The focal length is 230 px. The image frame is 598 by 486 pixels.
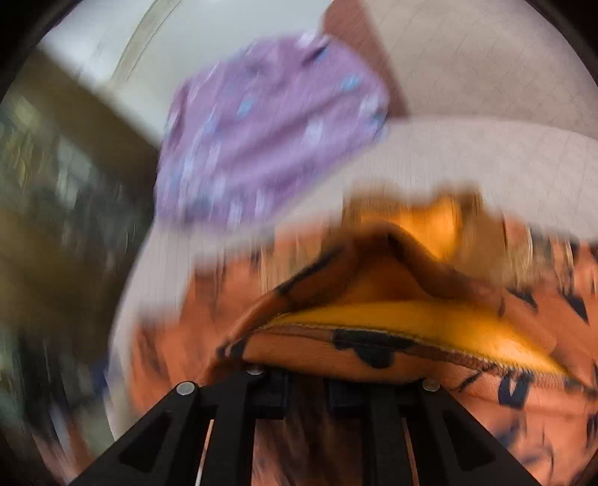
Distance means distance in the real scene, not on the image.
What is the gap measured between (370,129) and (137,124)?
3.208 ft

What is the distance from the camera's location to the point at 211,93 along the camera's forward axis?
1.179 ft

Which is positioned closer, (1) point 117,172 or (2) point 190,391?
(2) point 190,391

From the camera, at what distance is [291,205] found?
26.8 cm

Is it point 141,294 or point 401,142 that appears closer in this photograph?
point 401,142

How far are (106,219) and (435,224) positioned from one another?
989 millimetres

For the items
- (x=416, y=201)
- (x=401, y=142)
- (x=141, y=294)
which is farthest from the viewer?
(x=141, y=294)

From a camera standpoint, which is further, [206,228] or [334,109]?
[206,228]

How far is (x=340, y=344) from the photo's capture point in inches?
2.88

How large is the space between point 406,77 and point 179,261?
1.487 feet

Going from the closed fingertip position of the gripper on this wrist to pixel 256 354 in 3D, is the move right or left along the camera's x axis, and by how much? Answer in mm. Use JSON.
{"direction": "left", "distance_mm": 19}

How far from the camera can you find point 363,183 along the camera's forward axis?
0.233m

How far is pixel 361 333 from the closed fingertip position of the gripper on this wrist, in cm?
6.0

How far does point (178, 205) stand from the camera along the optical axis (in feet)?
1.031

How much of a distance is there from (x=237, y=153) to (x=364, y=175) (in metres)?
0.152

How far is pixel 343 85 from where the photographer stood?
22.2cm

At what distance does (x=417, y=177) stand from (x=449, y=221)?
0.264 feet

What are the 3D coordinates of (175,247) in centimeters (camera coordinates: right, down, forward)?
(-24.6, -2.9, 39.7)

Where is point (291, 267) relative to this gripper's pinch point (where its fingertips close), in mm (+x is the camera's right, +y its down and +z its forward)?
(-11, -32, 80)

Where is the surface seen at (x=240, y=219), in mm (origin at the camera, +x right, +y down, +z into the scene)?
(-79, -55, 284)

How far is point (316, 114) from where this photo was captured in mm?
238

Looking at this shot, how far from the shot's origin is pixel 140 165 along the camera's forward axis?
72.6cm

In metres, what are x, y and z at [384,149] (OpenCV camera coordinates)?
(0.099, -0.136, 0.242)

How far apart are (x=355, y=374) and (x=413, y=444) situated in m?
0.034

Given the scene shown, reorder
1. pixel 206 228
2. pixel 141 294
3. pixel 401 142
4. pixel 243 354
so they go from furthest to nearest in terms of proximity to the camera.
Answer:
1. pixel 141 294
2. pixel 206 228
3. pixel 401 142
4. pixel 243 354

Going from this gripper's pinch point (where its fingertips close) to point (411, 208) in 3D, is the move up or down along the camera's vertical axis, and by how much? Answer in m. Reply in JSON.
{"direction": "up", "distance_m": 0.080}

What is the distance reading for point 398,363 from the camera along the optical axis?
6.7 centimetres
